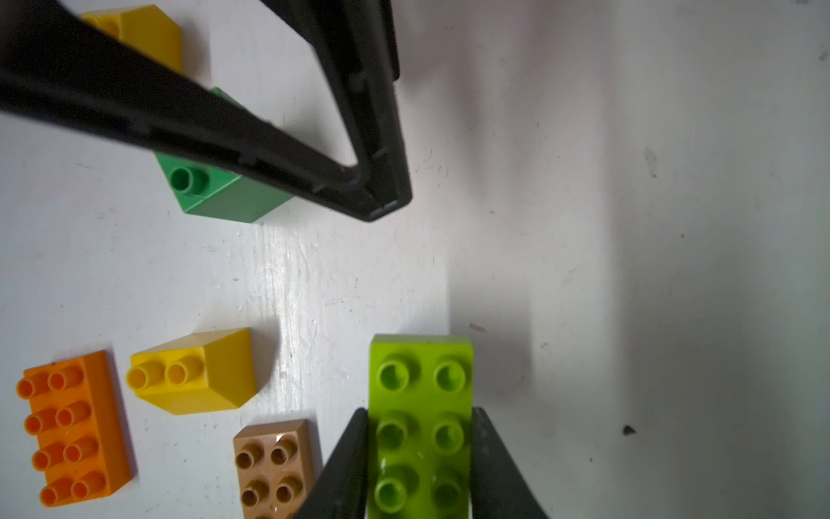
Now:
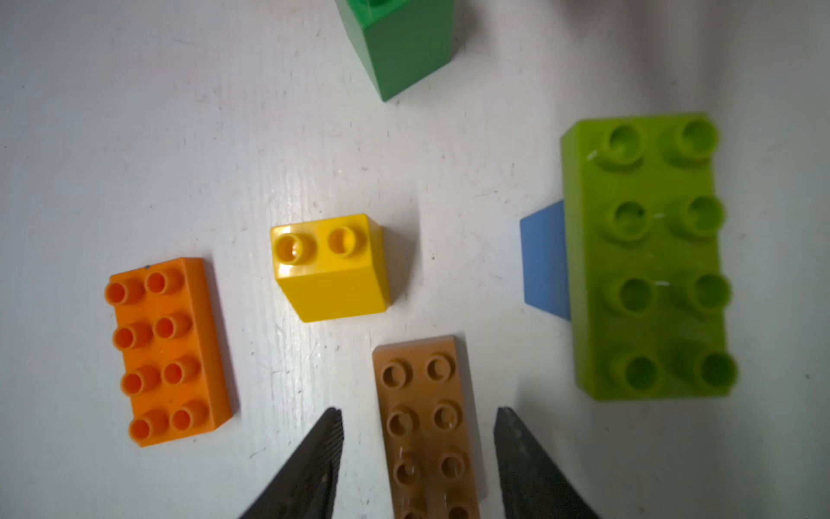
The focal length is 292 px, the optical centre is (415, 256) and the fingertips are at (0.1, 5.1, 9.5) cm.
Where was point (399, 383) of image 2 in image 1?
[249, 466]
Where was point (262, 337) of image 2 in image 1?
[154, 417]
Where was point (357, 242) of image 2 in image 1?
[192, 372]
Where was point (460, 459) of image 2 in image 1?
out of view
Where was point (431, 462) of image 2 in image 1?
out of view
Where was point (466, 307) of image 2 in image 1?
[317, 396]
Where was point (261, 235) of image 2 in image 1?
[151, 334]
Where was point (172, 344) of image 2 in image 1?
[74, 428]
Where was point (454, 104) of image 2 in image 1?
[308, 227]
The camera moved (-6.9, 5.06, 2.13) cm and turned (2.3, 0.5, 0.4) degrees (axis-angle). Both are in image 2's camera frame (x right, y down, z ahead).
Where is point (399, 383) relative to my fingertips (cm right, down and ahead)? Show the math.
Same point in image 1: (249, 466)
Lens distortion: small
With the camera's turn undone = (249, 466) rotated by (-2.3, -0.5, -0.4) degrees = (242, 487)
Shift in x = 242 - 399 = -157 px
Pixels from centre = 242 - 415 = -173 px
Depth = (focal length * move right - pixels from centre * move ahead) / shift = (292 * (-6.9) - (-173) * 2.13) / (-157) = (-2014.8 - (-368.49)) / (-157) = -1646.31 / (-157) = 10.5 cm
Right of the camera: about -0.6 cm
Down from the camera: about 4.2 cm
From the fingertips = (right, down, depth) - fingertips = (-0.6, 4.2, 10.5) - (0.1, 5.1, 9.5) = (-0.7, -0.9, 1.0) cm
Is that point where the fingertips would close? maybe
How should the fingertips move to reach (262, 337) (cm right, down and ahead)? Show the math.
Same point in image 1: (154, 417)
Lens distortion: small
With the camera's turn undone = (154, 417) rotated by (-2.3, -0.5, -0.4) degrees = (144, 436)
Shift in x = 144 - 262 = -118 px
Pixels from centre = 144 - 415 = -271 px
Depth = (focal length * move right - pixels from centre * move ahead) / shift = (292 * (-6.9) - (-271) * 2.13) / (-118) = (-2014.8 - (-577.23)) / (-118) = -1437.57 / (-118) = 12.2 cm
Right of the camera: about -6.5 cm
Down from the camera: about 3.2 cm
From the fingertips = (right, down, depth) - fingertips = (-6.5, 3.2, 12.2) - (0.1, 5.1, 9.5) = (-6.6, -1.9, 2.7) cm
Is that point where the fingertips would close? no
